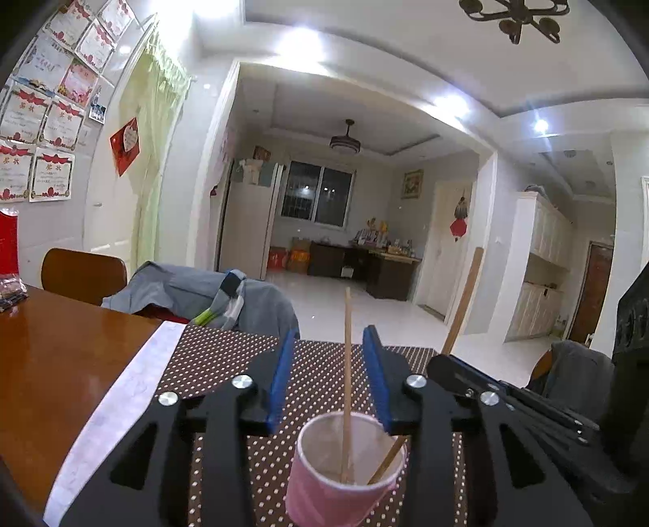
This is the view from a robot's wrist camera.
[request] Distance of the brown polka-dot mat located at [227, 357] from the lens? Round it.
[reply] 39 centimetres
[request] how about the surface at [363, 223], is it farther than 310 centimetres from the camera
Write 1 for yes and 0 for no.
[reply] 1
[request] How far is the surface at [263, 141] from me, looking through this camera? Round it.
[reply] 410 centimetres
